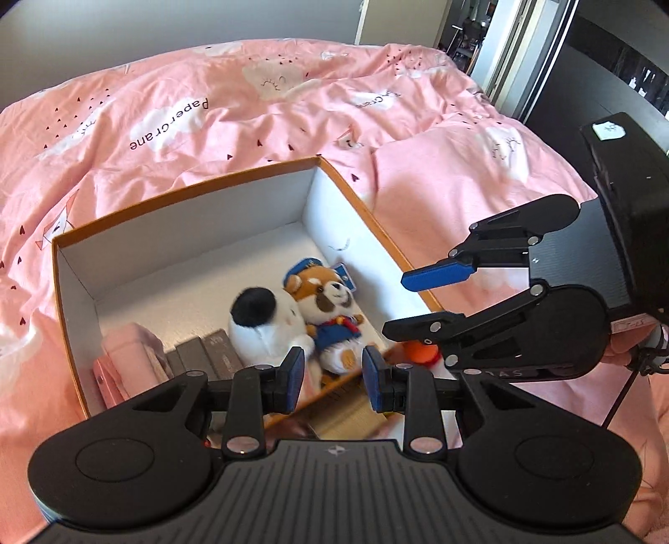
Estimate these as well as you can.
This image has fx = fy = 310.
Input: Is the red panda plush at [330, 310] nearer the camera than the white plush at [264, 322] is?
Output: no
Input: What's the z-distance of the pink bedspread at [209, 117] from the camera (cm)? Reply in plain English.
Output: The camera sees the pink bedspread at [209, 117] at a depth of 47.9 cm.
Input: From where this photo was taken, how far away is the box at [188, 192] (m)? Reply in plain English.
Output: Along the camera's viewing axis, the box at [188, 192] is 0.265 m out.
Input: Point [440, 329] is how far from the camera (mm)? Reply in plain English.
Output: Point [440, 329] is at a depth of 161 mm.
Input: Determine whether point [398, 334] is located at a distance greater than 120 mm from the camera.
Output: yes
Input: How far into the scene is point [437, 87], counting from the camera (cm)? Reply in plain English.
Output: Relative to the camera, point [437, 87] sits at a depth of 80.4 cm.
